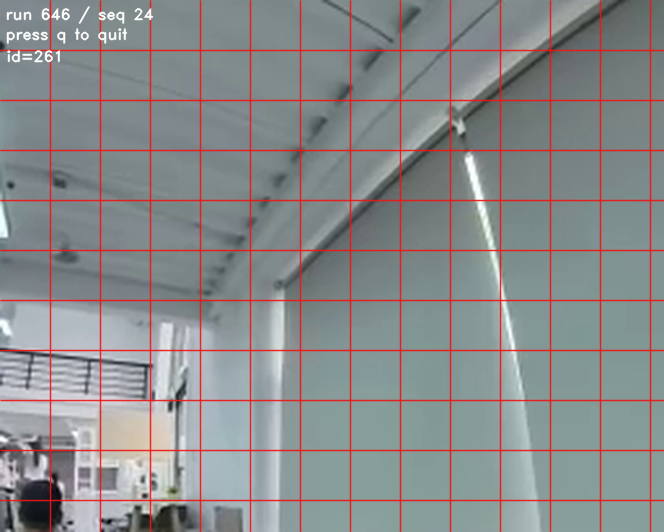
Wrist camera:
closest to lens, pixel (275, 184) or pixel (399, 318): pixel (399, 318)
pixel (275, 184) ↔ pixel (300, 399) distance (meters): 1.3
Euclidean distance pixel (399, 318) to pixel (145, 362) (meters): 4.0
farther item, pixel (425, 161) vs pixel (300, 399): pixel (300, 399)
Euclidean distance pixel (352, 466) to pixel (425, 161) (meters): 1.5
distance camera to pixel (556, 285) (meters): 1.0
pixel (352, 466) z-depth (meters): 1.7
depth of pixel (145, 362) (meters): 4.5
